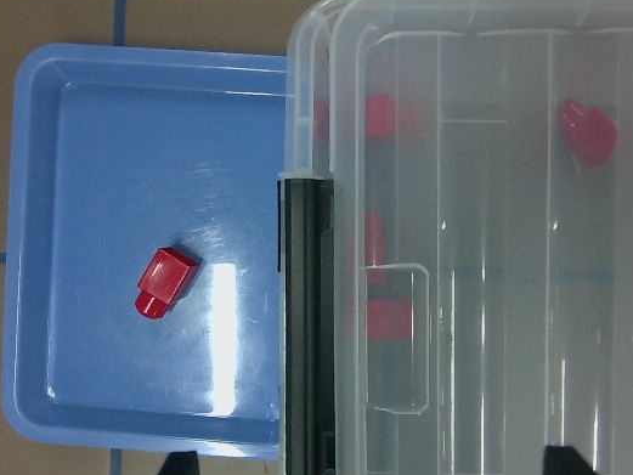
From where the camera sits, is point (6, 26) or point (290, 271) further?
point (6, 26)

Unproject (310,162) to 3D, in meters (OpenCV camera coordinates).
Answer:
(-0.003, -0.041, 0.310)

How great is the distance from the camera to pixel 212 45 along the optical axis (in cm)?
48.6

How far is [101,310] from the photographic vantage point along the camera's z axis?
489mm

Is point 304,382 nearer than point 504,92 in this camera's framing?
Yes

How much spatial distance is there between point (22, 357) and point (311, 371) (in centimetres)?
29.4

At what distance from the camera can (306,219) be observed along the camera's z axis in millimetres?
303

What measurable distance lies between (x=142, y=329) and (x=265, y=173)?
0.172 metres

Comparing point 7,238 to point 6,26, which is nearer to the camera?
point 7,238

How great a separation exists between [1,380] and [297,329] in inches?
12.09

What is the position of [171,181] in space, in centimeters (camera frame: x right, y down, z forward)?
(-12.4, -4.8, 48.6)

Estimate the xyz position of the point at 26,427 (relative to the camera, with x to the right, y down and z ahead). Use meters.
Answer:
(-0.241, 0.158, 0.465)

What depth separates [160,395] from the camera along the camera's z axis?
0.487m

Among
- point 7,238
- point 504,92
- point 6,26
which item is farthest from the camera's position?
point 6,26

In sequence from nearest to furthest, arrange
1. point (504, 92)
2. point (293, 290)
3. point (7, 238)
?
point (293, 290) → point (504, 92) → point (7, 238)

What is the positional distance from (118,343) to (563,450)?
0.424 meters

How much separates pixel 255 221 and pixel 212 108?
0.336 feet

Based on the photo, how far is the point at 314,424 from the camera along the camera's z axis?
305mm

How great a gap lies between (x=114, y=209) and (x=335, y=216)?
25.6 cm

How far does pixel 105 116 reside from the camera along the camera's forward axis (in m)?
0.487

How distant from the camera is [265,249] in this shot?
48.1 centimetres

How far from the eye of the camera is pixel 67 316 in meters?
0.490

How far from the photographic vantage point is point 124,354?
488 mm
